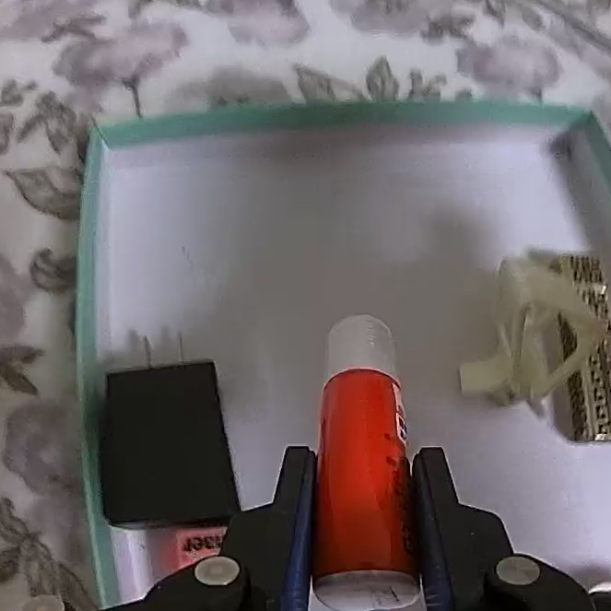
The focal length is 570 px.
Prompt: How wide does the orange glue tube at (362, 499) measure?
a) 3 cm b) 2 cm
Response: b)

